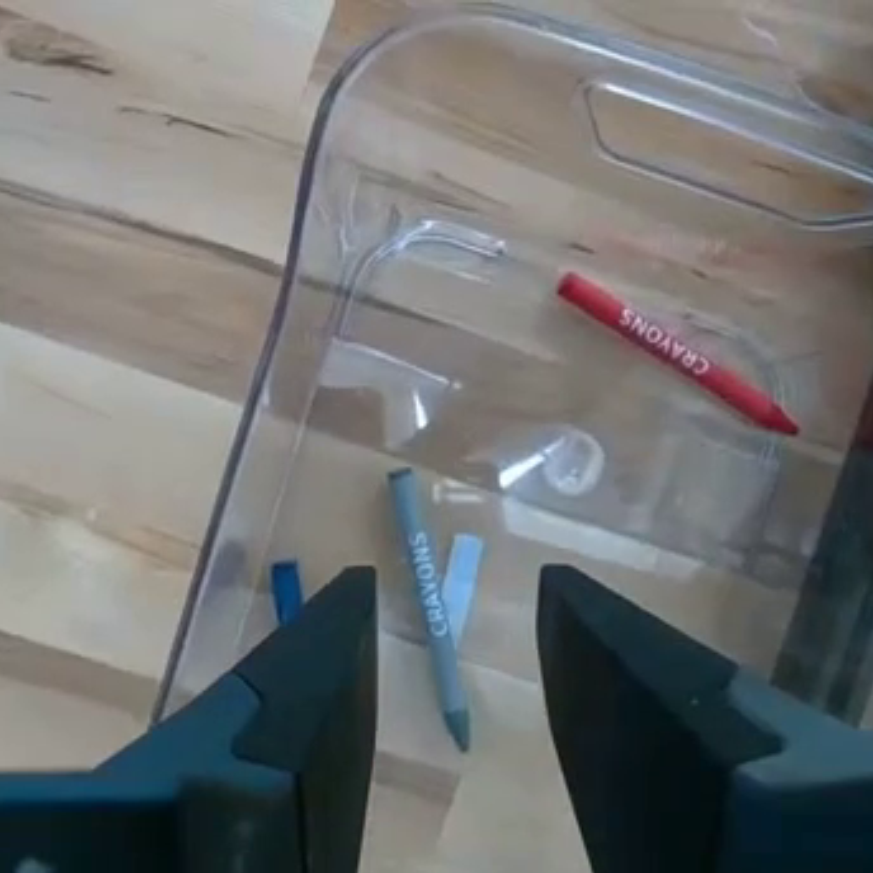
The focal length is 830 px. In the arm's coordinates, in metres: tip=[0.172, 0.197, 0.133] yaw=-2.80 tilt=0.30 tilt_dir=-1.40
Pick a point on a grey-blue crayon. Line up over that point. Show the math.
Grey-blue crayon: at (402, 480)
Where the gripper would land: (401, 489)
Offset right in the picture ≈ 0.000 m
Offset up in the picture ≈ 0.003 m
Picture right, in the arm's axes = (cos(yaw), sin(yaw)) = (cos(-2.80), sin(-2.80)) = (-0.942, -0.335)
Picture up, in the arm's axes = (-sin(yaw), cos(yaw)) = (0.335, -0.942)
Move = offset right * picture right + offset up * picture up = 0.000 * (-0.942, -0.335) + 0.003 * (0.335, -0.942) = (0.001, -0.003) m
New position = tip + move = (0.172, 0.197) + (0.001, -0.003) = (0.173, 0.194) m
Length of the move = sqrt(0.001^2 + (-0.003)^2) = 0.003 m
Lined up to begin with (within 0.02 m)? 0.003 < 0.02, so yes
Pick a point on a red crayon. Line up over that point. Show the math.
Red crayon: at (638, 328)
Where the gripper would land: (401, 489)
Offset right in the picture ≈ 0.072 m
Offset up in the picture ≈ 0.050 m
Picture right, in the arm's axes = (cos(yaw), sin(yaw)) = (cos(-2.80), sin(-2.80)) = (-0.942, -0.335)
Picture up, in the arm's axes = (-sin(yaw), cos(yaw)) = (0.335, -0.942)
Move = offset right * picture right + offset up * picture up = 0.072 * (-0.942, -0.335) + 0.050 * (0.335, -0.942) = (-0.051, -0.071) m
New position = tip + move = (0.172, 0.197) + (-0.051, -0.071) = (0.121, 0.126) m
Length of the move = sqrt((-0.051)^2 + (-0.071)^2) = 0.087 m
Lined up to begin with (within 0.02 m)? 0.087 >= 0.02, so no
